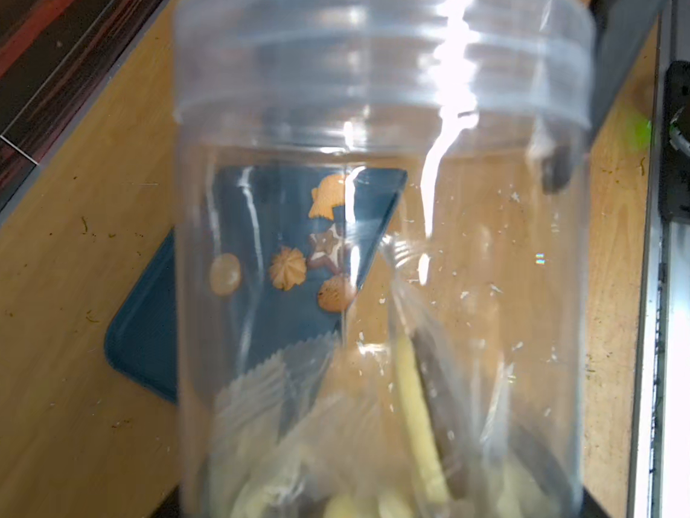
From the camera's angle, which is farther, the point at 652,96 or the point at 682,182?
the point at 652,96

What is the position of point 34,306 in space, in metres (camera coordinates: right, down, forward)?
(-0.330, 0.045, 0.465)

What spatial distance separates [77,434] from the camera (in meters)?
0.404

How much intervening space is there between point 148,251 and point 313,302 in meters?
0.449

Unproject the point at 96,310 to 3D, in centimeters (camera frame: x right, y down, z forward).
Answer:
(-25.7, 4.9, 44.9)

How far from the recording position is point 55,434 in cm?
40.8

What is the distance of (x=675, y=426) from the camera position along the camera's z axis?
0.321 m

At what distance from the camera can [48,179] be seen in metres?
0.529

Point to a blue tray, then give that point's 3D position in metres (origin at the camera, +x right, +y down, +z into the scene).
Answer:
[139,352], at (-0.198, 0.083, 0.419)

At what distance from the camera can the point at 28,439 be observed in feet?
1.351

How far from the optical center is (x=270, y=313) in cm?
6.9

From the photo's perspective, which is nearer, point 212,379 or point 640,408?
point 212,379

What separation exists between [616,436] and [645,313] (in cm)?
10.4

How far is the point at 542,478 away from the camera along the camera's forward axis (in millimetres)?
80

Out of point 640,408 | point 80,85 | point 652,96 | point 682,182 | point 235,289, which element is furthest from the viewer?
point 80,85

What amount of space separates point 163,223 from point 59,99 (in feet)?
0.824

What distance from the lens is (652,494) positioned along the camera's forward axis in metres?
0.310

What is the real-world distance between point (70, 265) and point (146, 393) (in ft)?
0.582
